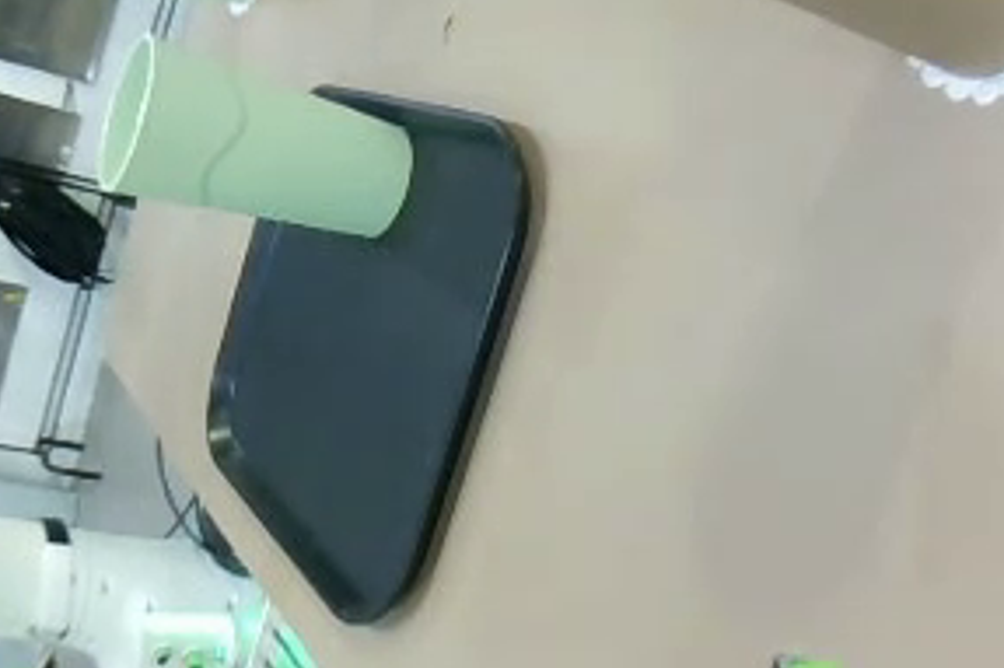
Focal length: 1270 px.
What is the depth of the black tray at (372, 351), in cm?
70.9
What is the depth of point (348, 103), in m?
0.78
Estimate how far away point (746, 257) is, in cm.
44.5
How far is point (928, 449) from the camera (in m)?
0.35
